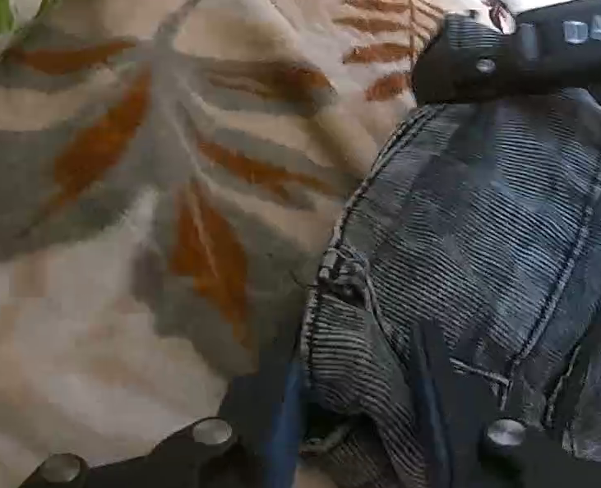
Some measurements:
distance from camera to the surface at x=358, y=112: 19.0 cm.
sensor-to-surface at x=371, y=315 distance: 11.1 cm.
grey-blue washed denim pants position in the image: x=495, y=232
